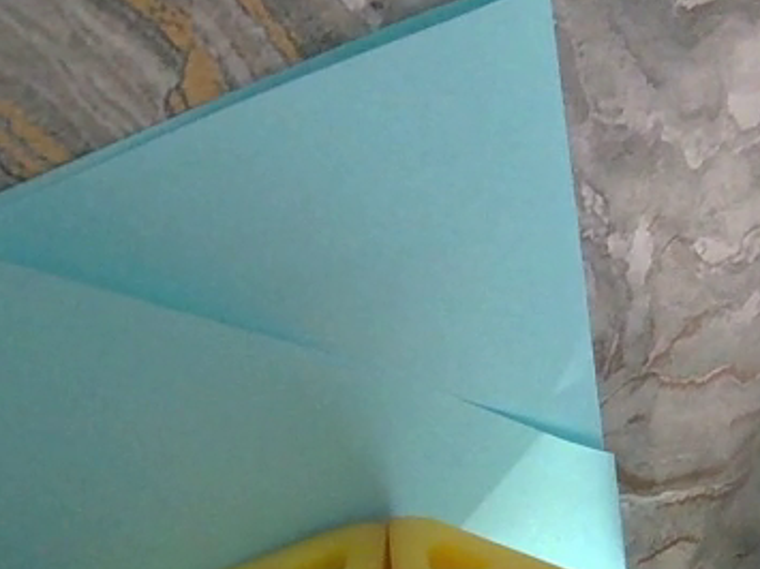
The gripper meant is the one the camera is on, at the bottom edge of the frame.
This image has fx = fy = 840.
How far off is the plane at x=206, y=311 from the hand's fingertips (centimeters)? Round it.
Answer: 4 cm
